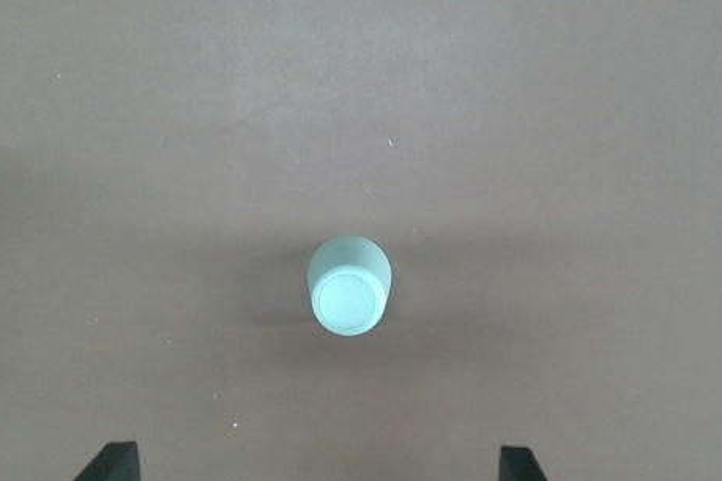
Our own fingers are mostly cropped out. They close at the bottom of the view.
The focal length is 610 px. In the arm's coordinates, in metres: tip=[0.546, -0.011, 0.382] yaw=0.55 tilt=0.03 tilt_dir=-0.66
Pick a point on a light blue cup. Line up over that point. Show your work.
Light blue cup: at (350, 268)
Where the gripper would land: (344, 258)
Gap right in the picture ≈ 0.004 m
Gap up in the picture ≈ -0.006 m
Picture right, in the arm's axes = (cos(yaw), sin(yaw)) = (cos(0.55), sin(0.55)) = (0.853, 0.523)
Picture up, in the arm's axes = (-sin(yaw), cos(yaw)) = (-0.523, 0.853)
Move = gap right * picture right + gap up * picture up = 0.004 * (0.853, 0.523) + (-0.006) * (-0.523, 0.853) = (0.007, -0.003) m
New position = tip + move = (0.546, -0.011) + (0.007, -0.003) = (0.553, -0.014) m
Length of the move = sqrt(0.007^2 + (-0.003)^2) = 0.008 m
Already lined up (within 0.02 m)? 0.008 < 0.02, so yes
